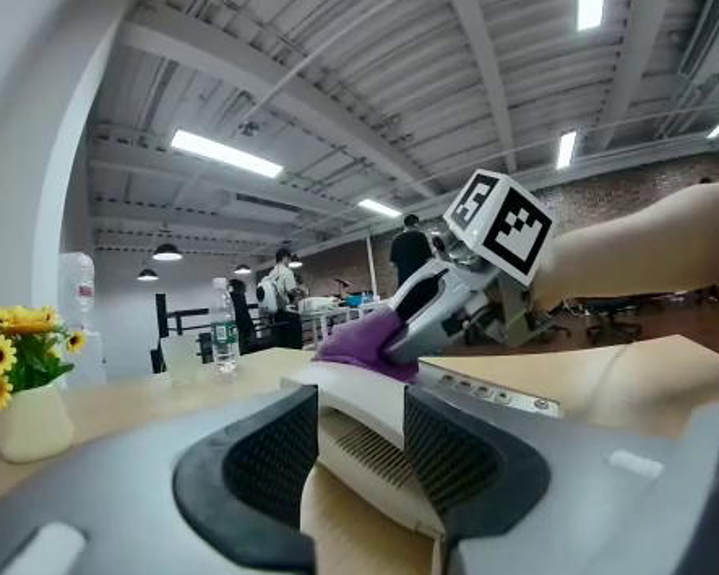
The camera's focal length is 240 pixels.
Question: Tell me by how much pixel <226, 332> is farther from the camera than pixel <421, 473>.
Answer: 0.45 m.

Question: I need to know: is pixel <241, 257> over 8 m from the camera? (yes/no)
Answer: No.

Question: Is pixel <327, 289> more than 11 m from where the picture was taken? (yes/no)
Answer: No.

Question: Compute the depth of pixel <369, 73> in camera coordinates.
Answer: 1.97 m.

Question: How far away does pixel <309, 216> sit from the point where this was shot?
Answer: 5.04 m.

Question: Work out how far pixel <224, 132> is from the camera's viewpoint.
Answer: 2.41 m.

